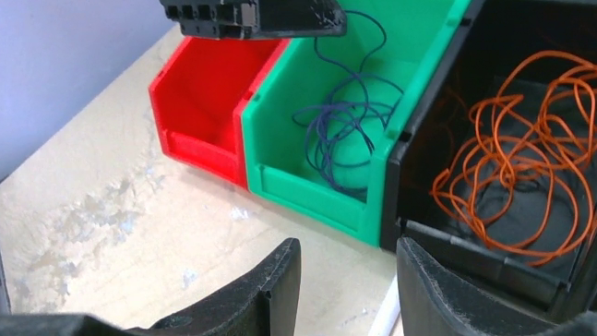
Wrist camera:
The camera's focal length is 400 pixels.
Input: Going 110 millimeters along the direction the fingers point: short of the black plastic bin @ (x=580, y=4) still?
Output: yep
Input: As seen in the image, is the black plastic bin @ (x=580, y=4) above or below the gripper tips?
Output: In the image, the black plastic bin @ (x=580, y=4) is above the gripper tips.
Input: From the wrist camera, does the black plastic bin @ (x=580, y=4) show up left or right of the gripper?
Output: Easy: right.
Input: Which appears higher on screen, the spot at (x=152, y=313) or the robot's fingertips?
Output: The robot's fingertips are higher in the image.
